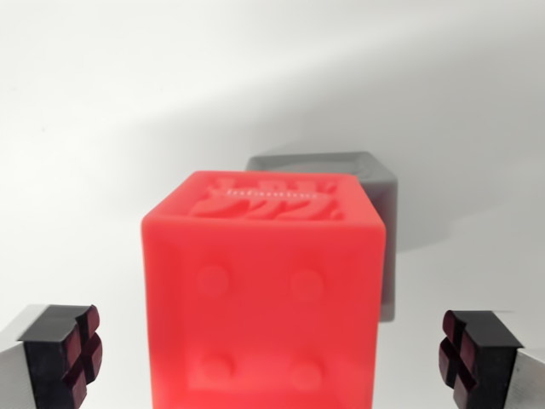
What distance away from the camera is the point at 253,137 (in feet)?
0.633

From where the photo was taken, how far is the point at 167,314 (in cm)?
10.1

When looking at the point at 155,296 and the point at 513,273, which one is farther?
the point at 513,273

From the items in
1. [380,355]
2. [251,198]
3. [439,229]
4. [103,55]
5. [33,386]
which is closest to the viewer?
[33,386]

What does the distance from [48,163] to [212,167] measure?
0.243 ft

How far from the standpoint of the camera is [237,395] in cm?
10.6

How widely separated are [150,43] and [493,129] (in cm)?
15.3

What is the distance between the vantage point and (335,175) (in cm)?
14.0

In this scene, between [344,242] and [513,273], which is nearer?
[344,242]

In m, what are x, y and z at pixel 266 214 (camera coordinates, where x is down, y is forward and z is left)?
(0.002, 0.104, 0.003)

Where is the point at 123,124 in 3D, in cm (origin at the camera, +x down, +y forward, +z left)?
(-3.6, 19.1, 6.9)

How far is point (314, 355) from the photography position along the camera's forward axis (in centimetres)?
10.2

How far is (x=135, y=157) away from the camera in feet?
0.641

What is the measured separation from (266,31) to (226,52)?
0.019m

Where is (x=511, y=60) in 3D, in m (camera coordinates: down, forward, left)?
(-0.062, 0.183, -0.098)

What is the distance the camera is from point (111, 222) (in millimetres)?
204

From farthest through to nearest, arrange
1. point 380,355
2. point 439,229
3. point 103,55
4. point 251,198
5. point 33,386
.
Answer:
point 380,355
point 439,229
point 103,55
point 251,198
point 33,386

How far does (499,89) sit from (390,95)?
4.6 centimetres

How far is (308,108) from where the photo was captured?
18.9 cm

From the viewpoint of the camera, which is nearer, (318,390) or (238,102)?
(318,390)

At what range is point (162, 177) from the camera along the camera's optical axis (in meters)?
0.198

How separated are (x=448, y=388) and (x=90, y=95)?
0.750 ft

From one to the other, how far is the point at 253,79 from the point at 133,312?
12.9cm
